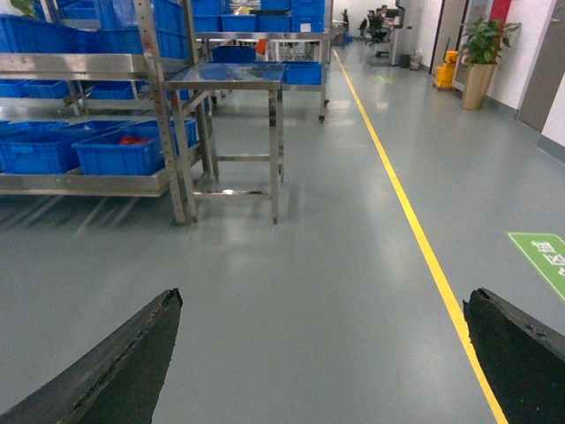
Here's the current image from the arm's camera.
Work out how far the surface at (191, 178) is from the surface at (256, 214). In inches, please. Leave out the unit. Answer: 17.6
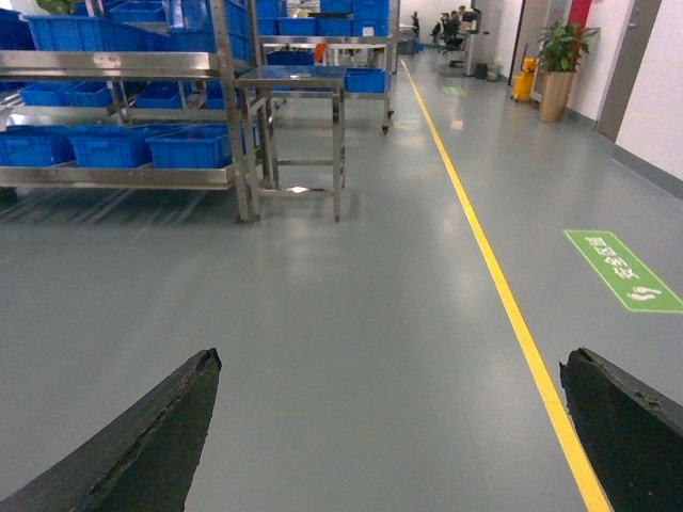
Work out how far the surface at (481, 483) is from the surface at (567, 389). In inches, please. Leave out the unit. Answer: 48.0
